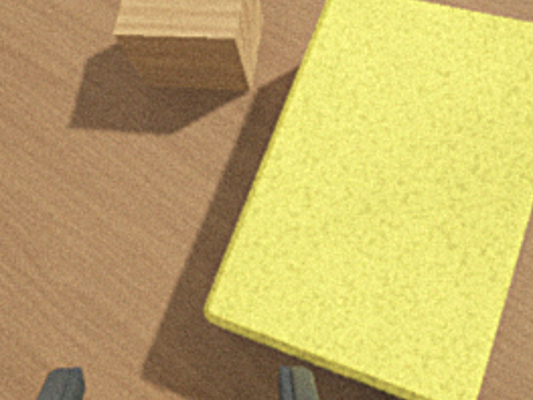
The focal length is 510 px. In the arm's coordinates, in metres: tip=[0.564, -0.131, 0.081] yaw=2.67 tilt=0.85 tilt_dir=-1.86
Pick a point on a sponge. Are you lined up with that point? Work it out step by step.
Sponge: at (396, 195)
Going straight down, the gripper lands at: (219, 377)
Offset right in the image ~ 0.051 m
Offset up in the image ~ 0.043 m
Image right, in the arm's axes = (cos(yaw), sin(yaw)) = (cos(2.67), sin(2.67)) = (-0.891, 0.454)
Image up, in the arm's axes = (-sin(yaw), cos(yaw)) = (-0.454, -0.891)
Move = offset right * image right + offset up * image up = 0.051 * (-0.891, 0.454) + 0.043 * (-0.454, -0.891) = (-0.065, -0.015) m
Goal = tip + move = (0.564, -0.131) + (-0.065, -0.015) = (0.499, -0.146) m
Distance to move = sqrt((-0.065)**2 + (-0.015)**2) = 0.067 m
Lined up (within 0.02 m)? 0.067 >= 0.02, so no
